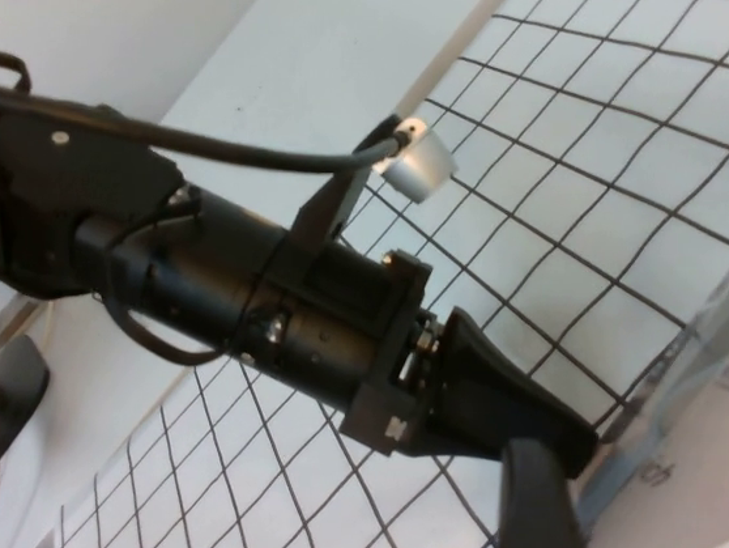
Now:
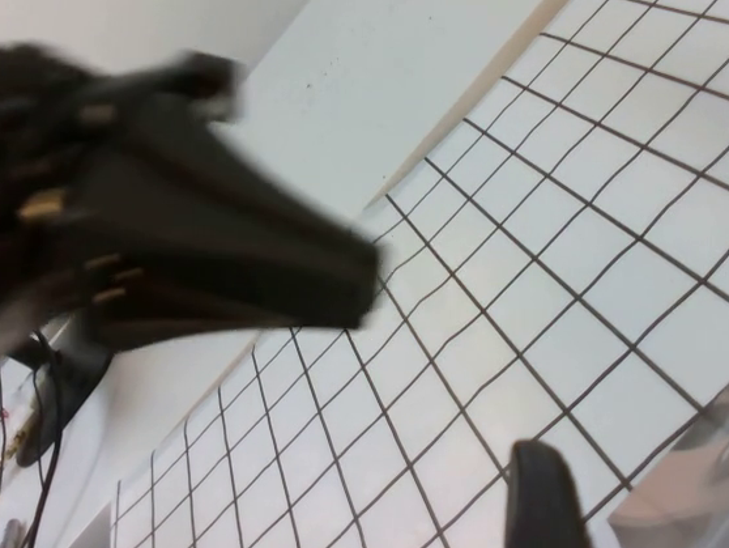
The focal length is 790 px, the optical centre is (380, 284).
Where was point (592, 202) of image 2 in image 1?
[513, 213]
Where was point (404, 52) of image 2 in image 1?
[331, 75]
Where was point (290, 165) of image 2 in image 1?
[223, 186]
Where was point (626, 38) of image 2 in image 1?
[537, 61]
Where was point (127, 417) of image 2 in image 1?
[66, 444]
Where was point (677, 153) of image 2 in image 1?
[587, 166]
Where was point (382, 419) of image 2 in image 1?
[325, 428]
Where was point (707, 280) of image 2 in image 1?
[617, 281]
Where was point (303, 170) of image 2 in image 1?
[237, 191]
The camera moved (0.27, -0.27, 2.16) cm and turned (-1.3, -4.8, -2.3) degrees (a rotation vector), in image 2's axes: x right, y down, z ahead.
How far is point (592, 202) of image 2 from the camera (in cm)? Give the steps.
Same point in image 1: (513, 213)
Lens distortion: small
With the camera's turn undone = (513, 213) rotated by (1.3, 4.8, 2.3) degrees = (586, 200)
Parallax in x = 586 - 592 = -6 px, too small to triangulate
Estimated depth ≈ 42.8 cm
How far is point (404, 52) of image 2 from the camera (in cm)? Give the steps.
Same point in image 1: (331, 75)
Lens distortion: small
With the camera's turn undone = (331, 75) rotated by (1.3, 4.8, 2.3) degrees = (406, 55)
Parallax in y = 55 - 52 = 3 px, too small to triangulate
Estimated depth ≈ 74.8 cm
